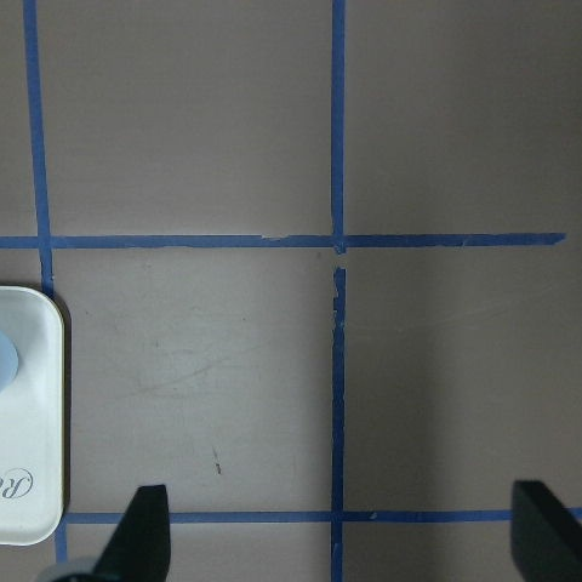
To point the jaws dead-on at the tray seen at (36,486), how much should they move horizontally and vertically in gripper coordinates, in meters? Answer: 0.235 meters left, then 0.144 meters down
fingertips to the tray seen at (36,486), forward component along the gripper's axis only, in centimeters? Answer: around 30.6 centimeters
